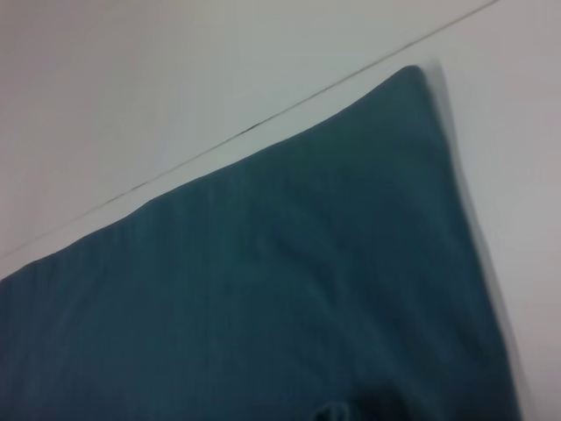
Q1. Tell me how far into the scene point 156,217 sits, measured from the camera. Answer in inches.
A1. 14.9 in.

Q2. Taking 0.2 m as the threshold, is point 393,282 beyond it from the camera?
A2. Yes.

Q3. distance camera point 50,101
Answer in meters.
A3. 0.569 m.

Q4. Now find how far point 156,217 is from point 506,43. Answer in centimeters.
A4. 24.7 cm.

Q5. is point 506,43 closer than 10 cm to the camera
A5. No.

